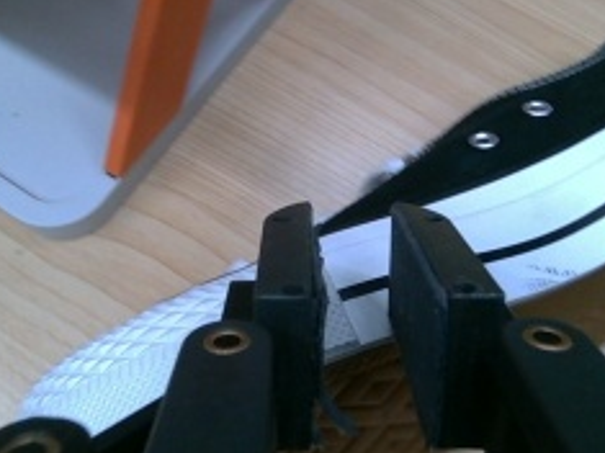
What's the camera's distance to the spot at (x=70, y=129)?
8.3 inches
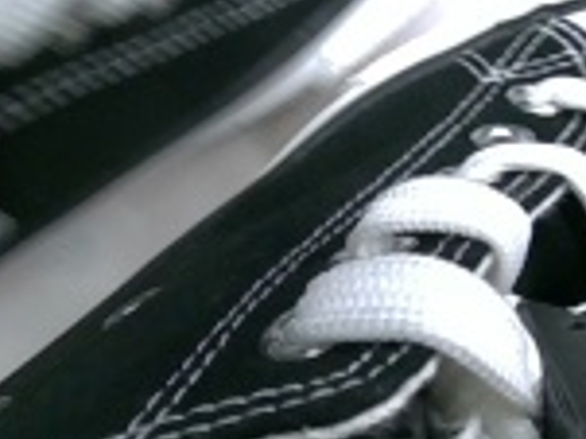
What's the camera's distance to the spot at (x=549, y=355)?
3.5 inches
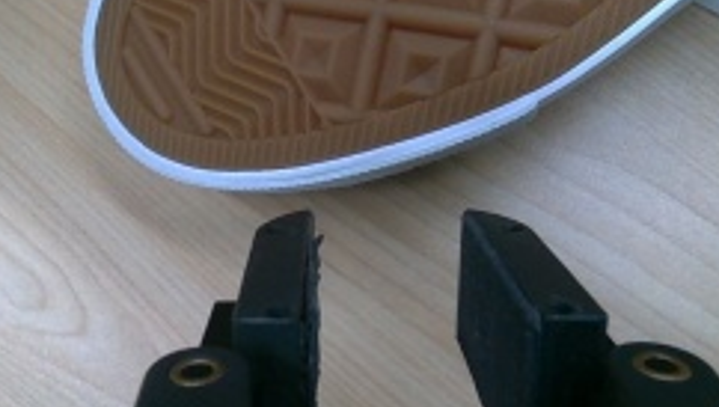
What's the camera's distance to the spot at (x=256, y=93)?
5.8 inches
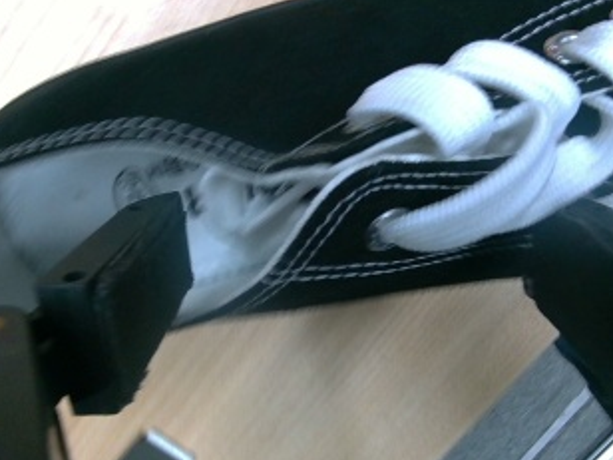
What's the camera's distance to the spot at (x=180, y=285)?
3.9 inches
